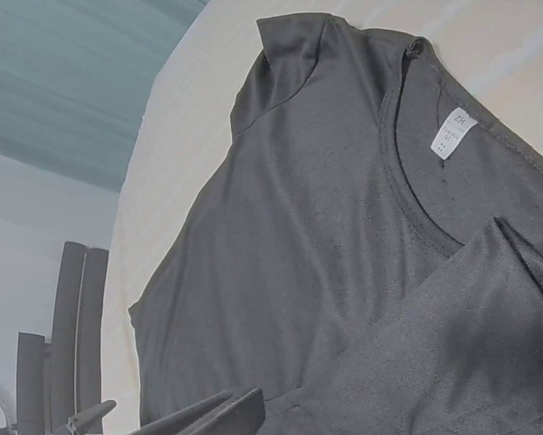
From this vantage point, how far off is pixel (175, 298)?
About 44.0 centimetres.
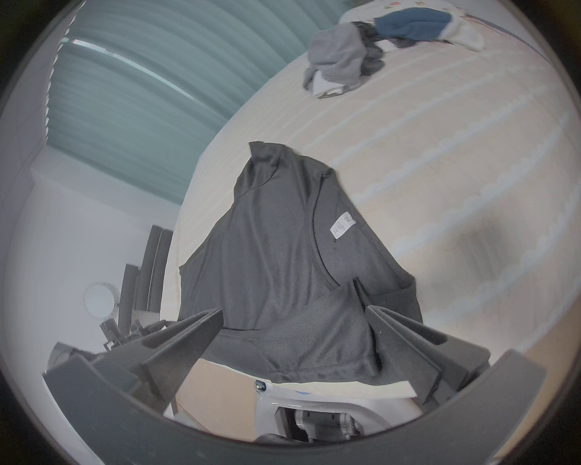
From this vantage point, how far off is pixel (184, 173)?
About 175.1 centimetres.
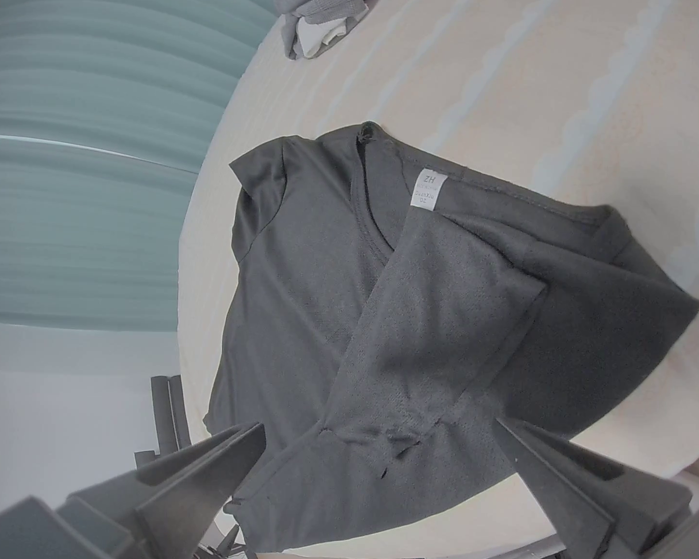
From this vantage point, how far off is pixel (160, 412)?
About 163.7 centimetres.
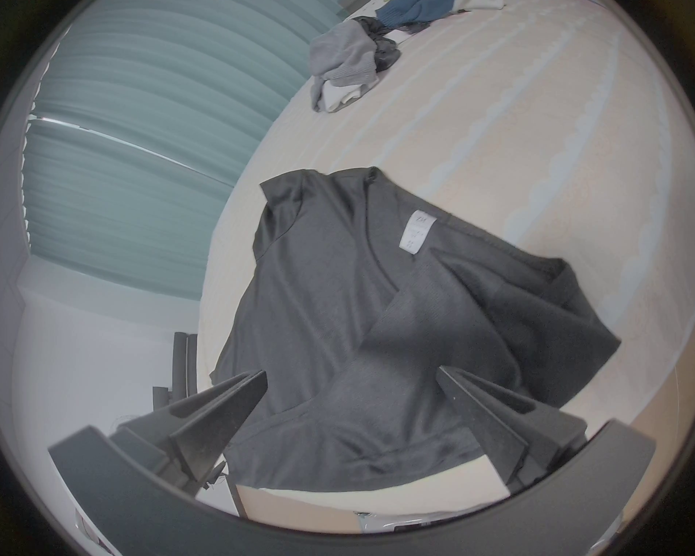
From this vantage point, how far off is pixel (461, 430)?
About 8.0 centimetres.
